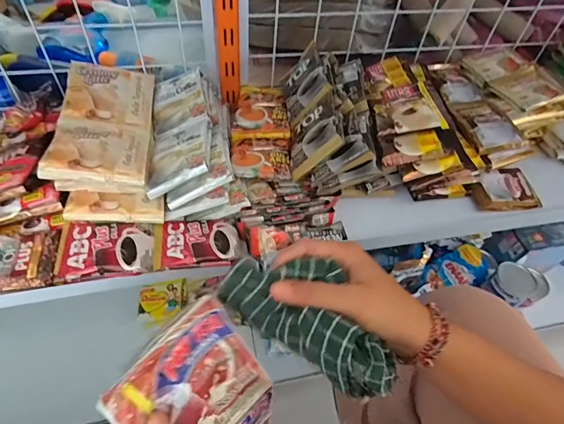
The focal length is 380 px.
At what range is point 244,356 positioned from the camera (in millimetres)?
295

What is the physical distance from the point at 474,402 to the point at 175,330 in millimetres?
244

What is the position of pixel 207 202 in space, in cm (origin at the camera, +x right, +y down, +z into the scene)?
(-9.3, -1.3, 47.4)

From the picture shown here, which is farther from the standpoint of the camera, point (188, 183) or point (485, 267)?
point (485, 267)

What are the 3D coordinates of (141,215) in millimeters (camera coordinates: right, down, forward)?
(-172, 4, 466)

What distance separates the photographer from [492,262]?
85.1 centimetres

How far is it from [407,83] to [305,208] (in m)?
0.257

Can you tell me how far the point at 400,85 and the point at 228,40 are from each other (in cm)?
26.2

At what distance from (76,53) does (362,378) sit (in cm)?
69.3

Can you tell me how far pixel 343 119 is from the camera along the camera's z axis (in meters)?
0.494

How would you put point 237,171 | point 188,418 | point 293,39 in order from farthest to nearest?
point 293,39 > point 237,171 > point 188,418

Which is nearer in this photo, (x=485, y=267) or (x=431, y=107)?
(x=431, y=107)

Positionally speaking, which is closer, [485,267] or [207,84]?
[207,84]

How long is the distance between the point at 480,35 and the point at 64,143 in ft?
2.422

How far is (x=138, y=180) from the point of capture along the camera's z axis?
45.2cm

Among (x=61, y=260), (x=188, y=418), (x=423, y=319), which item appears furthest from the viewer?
(x=61, y=260)

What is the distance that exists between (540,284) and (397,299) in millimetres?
655

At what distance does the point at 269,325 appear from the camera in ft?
0.995

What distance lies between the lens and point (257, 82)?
69.1cm

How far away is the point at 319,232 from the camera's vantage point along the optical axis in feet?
1.561

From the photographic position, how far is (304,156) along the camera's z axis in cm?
48.5

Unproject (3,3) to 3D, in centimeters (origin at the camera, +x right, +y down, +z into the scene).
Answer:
(-116.8, -87.3, 156.4)

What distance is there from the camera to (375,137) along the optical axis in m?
0.501
